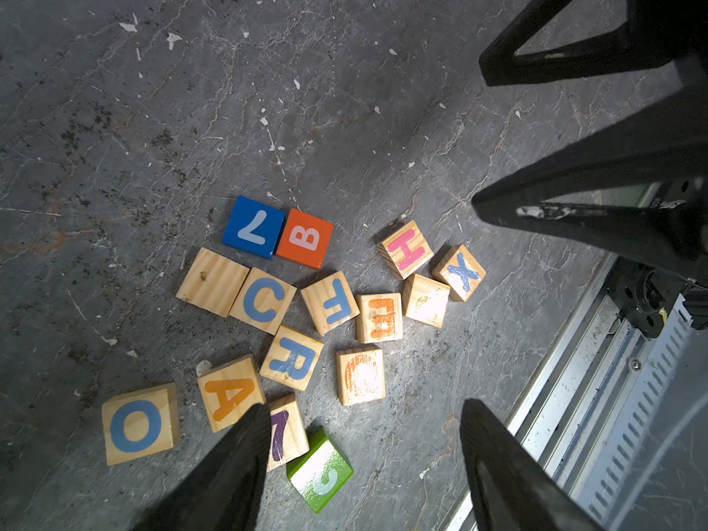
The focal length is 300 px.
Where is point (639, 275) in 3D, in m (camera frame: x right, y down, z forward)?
(0.272, 0.009, 0.271)

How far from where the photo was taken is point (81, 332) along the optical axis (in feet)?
0.56

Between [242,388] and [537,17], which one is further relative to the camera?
[242,388]

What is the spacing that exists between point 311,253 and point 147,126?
0.12 m

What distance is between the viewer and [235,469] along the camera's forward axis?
75mm

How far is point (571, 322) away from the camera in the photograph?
260 millimetres

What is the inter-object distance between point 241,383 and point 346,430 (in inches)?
3.02

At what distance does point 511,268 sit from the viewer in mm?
248

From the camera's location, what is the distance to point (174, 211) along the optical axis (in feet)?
0.61

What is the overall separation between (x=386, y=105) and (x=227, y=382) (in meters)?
0.21

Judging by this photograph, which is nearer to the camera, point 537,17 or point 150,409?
point 537,17

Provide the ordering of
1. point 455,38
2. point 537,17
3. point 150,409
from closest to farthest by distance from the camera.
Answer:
point 537,17, point 150,409, point 455,38

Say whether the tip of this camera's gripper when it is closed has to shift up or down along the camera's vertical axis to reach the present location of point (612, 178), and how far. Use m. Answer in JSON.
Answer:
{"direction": "up", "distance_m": 0.068}

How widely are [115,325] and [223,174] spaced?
10.3 cm

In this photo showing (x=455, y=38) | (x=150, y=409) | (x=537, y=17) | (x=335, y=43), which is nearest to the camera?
(x=537, y=17)

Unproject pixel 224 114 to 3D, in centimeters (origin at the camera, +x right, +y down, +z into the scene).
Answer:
(-8.6, -9.4, 19.8)

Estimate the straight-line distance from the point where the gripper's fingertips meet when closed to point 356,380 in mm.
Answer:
99

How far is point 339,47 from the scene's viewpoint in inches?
8.73

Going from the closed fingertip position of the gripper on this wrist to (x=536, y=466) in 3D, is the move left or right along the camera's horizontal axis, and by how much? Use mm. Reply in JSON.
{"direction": "right", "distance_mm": 37}

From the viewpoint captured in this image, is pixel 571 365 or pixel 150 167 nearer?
pixel 150 167

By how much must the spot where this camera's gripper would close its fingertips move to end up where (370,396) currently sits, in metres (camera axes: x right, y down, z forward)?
(0.007, 0.032, 0.098)

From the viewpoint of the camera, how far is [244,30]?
0.670ft

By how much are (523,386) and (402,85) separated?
9.87 inches

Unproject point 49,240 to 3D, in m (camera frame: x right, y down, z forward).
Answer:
(-0.167, -0.013, 0.171)

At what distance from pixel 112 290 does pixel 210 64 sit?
0.481 feet

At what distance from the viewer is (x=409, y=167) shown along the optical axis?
0.754 feet

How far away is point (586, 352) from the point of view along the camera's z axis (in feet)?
0.86
